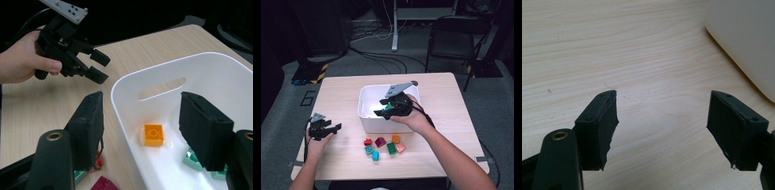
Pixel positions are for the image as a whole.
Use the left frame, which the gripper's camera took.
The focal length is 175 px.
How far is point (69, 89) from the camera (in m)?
0.395
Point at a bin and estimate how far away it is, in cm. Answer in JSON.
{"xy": [214, 57], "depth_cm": 24.6}
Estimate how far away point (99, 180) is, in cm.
26.1
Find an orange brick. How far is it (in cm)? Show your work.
Position in the image: (153, 134)
Edges: (153, 124), (153, 146)
Apparent span = 146 - 124 = 22 px
Physical span ≈ 3.6 cm
Distance from the camera = focal length * physical span / apparent span = 175 * 3.6 / 22 = 28.6 cm
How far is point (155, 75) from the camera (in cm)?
23.4
